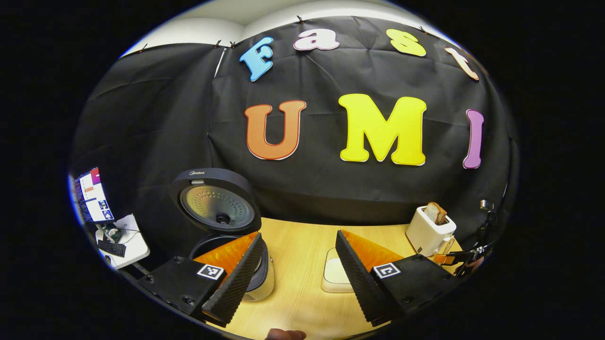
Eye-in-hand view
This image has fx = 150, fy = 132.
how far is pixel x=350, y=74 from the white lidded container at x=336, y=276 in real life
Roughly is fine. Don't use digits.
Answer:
seventy-six centimetres
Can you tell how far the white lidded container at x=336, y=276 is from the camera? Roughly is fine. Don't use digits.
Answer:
thirty-two centimetres
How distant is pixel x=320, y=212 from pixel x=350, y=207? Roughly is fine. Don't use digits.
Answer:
fourteen centimetres
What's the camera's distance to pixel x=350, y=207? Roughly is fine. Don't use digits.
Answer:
fifty-seven centimetres
